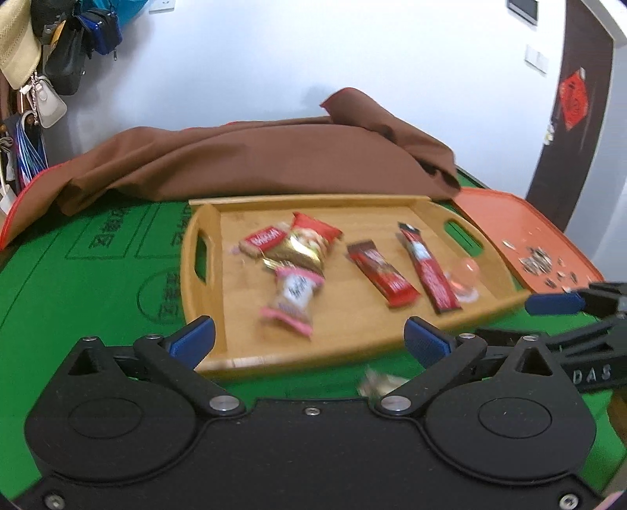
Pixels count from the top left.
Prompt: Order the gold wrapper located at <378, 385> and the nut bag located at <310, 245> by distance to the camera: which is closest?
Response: The gold wrapper.

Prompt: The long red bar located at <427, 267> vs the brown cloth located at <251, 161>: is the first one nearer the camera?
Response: Yes.

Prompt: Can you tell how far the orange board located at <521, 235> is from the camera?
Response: ~44.6 centimetres.

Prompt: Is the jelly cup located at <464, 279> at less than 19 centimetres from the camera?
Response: No.

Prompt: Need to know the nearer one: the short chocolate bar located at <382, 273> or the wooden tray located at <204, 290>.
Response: The wooden tray.

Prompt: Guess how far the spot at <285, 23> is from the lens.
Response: ~69.2 centimetres.

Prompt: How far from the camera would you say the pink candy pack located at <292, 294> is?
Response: ~23.2 centimetres.

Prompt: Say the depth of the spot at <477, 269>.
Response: ~28.3 centimetres.

